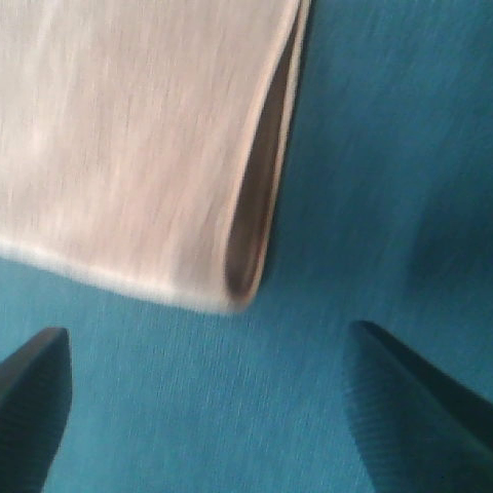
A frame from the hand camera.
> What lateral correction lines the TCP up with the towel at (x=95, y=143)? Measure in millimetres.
left 36 mm
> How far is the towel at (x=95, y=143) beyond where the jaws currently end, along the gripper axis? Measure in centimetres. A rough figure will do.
8 cm
